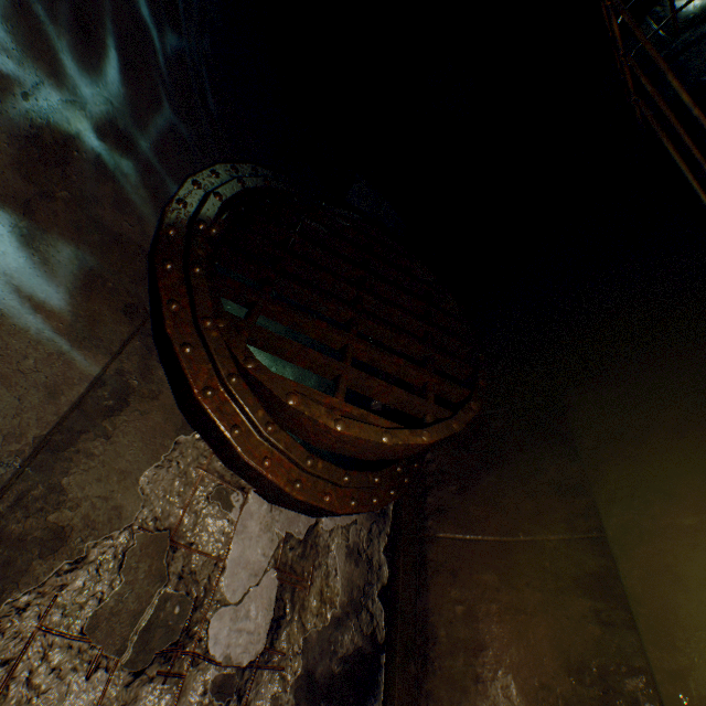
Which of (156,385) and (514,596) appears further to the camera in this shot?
(514,596)

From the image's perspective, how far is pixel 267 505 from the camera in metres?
2.19

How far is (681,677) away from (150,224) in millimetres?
4057

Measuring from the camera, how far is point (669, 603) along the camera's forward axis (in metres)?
2.26

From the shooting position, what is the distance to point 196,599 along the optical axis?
1.70 metres

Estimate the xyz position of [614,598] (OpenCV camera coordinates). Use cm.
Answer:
(174, 163, 234)

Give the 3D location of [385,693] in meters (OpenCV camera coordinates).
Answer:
(0.22, 2.26, 2.34)

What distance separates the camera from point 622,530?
262 cm

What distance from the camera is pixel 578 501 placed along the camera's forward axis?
2805mm

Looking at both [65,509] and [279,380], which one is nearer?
[65,509]

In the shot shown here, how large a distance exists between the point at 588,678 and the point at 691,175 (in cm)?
418

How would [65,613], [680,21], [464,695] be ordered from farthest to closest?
[680,21], [464,695], [65,613]

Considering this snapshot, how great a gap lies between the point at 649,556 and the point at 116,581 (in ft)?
10.6

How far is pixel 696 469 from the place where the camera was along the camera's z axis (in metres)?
2.56

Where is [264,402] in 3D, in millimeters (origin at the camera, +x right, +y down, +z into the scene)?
(-523, 289, 2080)

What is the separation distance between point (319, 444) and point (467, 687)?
6.45ft

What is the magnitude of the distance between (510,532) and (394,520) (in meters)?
0.96

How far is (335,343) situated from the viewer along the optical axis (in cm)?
265

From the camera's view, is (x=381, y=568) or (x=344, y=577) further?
(x=381, y=568)

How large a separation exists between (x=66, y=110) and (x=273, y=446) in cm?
188

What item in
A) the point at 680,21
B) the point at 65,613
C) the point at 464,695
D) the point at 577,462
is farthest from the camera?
the point at 680,21

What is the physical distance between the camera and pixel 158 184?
2.13m

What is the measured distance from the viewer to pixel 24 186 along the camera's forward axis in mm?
1425
